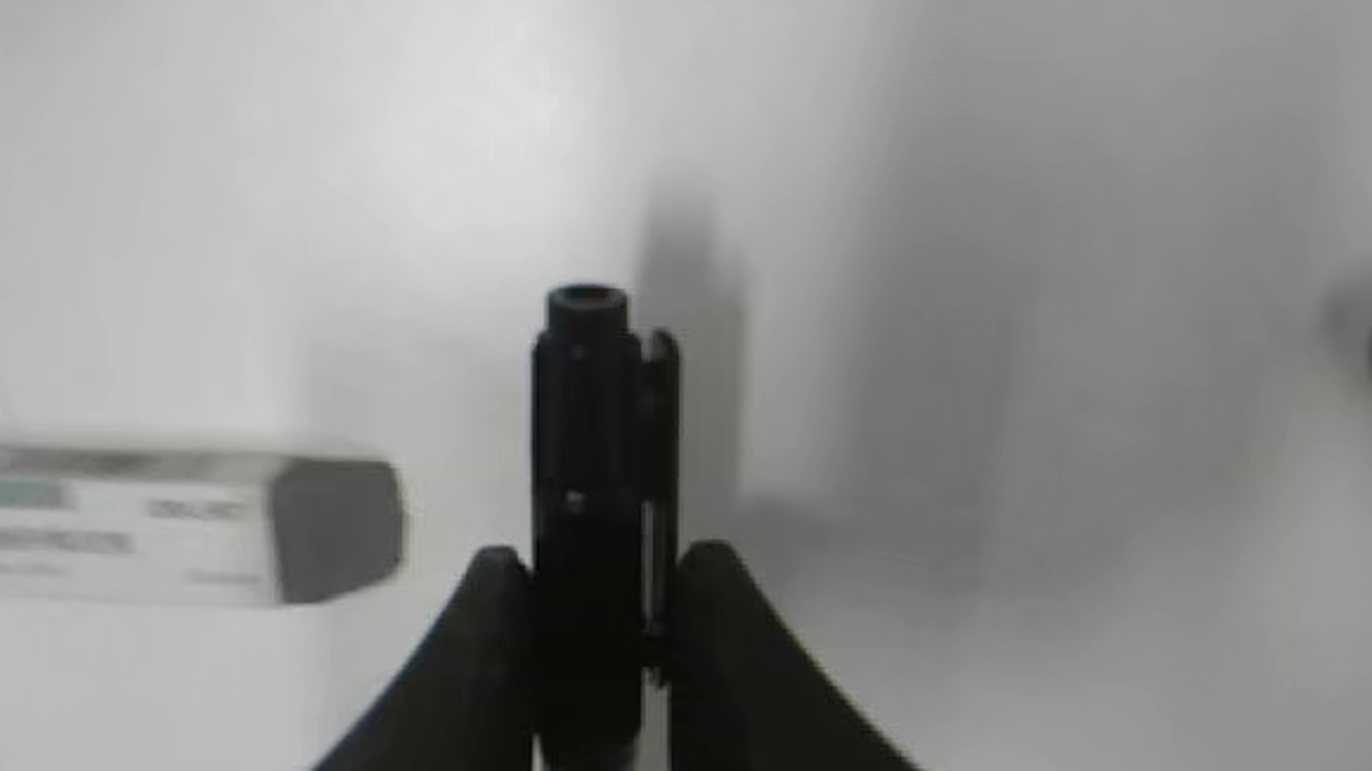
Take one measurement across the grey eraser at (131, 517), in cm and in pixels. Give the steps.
Real size ≈ 1.9 cm
Edge pixels: (129, 601), (134, 445)
Size in pixels = √((134 - 129)² + (601 - 445)²) = 156 px
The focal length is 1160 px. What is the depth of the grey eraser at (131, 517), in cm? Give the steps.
Depth = focal length · real size / size in pixels = 1160 · 1.9 / 156 = 14.1 cm
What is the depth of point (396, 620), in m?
0.150
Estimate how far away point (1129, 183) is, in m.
0.123
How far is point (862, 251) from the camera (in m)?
0.128
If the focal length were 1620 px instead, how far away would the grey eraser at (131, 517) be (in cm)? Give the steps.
Depth = focal length · real size / size in pixels = 1620 · 1.9 / 156 = 19.7 cm
